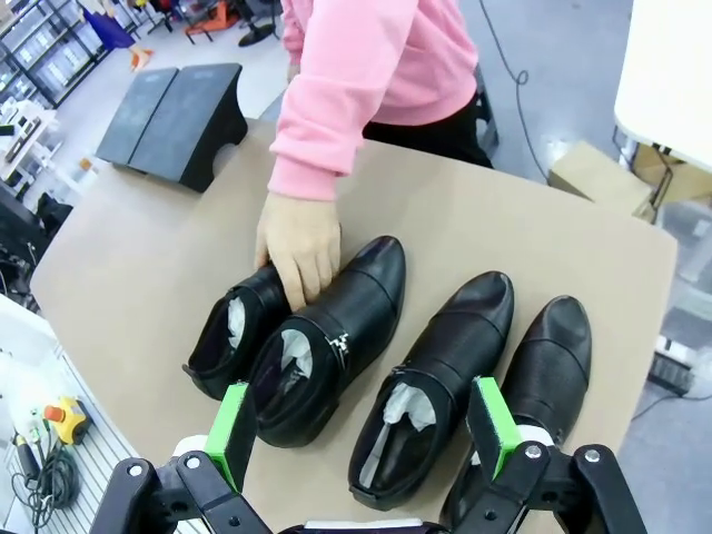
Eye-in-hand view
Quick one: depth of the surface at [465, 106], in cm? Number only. 75.5
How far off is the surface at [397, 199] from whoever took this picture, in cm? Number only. 55.0
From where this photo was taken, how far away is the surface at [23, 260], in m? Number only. 2.351
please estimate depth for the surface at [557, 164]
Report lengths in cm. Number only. 128.3
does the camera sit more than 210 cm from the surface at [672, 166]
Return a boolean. False
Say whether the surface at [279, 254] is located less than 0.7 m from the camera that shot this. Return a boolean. True
